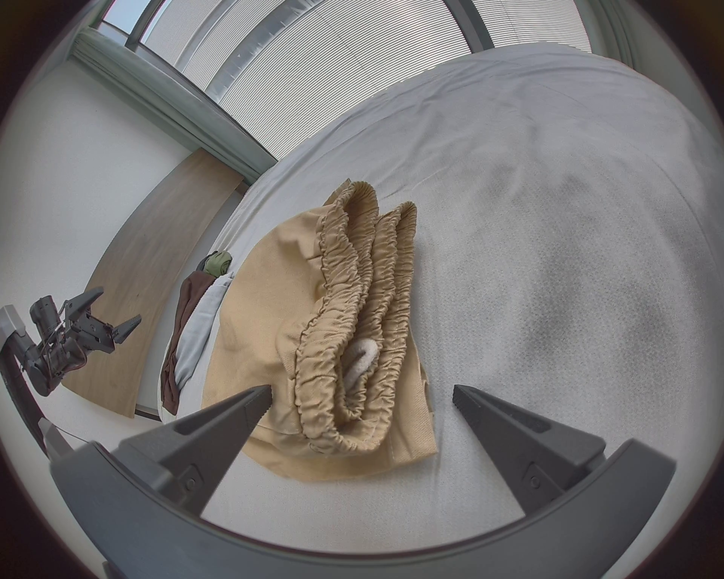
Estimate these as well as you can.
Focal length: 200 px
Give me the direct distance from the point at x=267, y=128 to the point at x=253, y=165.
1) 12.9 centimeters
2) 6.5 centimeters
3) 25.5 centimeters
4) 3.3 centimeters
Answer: 3
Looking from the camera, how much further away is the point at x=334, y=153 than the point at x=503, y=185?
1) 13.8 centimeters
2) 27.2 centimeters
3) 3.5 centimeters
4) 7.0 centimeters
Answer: 2
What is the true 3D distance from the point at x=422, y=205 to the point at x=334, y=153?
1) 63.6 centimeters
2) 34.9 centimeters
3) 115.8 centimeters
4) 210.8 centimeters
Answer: 2
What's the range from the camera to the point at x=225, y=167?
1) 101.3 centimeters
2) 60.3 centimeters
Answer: 1
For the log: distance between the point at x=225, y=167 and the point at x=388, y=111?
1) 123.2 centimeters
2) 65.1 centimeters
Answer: 1
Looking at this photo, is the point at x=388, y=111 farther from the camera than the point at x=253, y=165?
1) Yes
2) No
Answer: 2
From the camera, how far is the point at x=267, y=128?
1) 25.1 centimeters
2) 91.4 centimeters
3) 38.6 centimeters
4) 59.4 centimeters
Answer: 2
